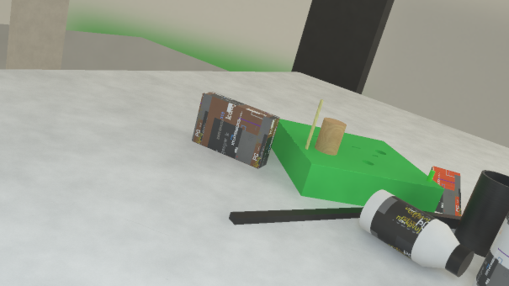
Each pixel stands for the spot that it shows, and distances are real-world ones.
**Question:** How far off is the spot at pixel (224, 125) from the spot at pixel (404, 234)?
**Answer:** approximately 27.6 cm

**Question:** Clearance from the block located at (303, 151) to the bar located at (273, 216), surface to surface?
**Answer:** approximately 1.8 cm

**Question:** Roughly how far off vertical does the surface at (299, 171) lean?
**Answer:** approximately 0°

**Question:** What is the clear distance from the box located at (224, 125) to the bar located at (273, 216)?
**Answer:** approximately 12.0 cm

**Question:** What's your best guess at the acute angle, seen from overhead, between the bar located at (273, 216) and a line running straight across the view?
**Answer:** approximately 31°

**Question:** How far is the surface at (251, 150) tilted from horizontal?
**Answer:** approximately 90°

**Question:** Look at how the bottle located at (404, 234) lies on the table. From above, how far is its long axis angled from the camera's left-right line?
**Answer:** approximately 48°

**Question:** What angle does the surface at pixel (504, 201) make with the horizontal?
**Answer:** approximately 90°

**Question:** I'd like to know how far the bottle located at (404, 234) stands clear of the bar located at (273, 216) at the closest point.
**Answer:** approximately 1.9 cm

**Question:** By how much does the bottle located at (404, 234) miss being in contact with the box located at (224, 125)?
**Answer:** approximately 16.3 cm

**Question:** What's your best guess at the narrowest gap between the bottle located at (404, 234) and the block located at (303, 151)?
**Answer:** approximately 4.9 cm

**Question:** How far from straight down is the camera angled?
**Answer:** approximately 73°

